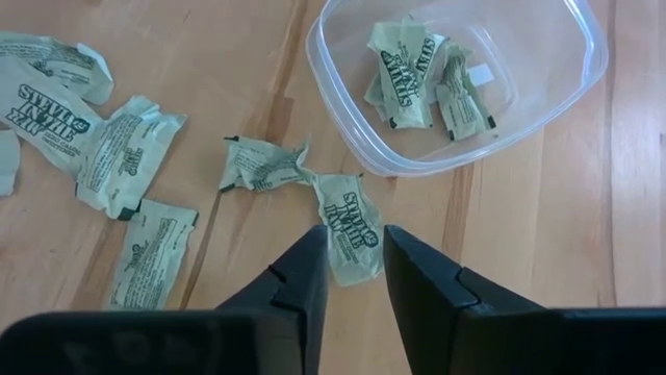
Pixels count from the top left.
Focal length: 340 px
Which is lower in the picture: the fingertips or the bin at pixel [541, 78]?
The fingertips are lower in the picture.
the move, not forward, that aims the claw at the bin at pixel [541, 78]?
Correction is 12.4 cm to the right and 4.5 cm up.
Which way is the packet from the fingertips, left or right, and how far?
For the packet: 0.1 cm to the left.
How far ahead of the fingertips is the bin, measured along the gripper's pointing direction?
Roughly 13.0 cm ahead of the tips.
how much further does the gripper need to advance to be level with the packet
5.2 cm more.
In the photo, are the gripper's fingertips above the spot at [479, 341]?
Yes.
